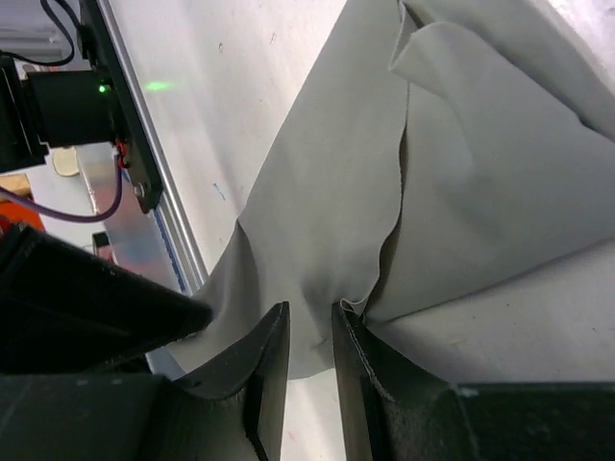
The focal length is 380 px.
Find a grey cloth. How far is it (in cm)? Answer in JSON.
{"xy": [509, 184], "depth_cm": 8.1}
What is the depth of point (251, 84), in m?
0.164
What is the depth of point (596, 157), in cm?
6.8
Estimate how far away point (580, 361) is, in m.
0.083
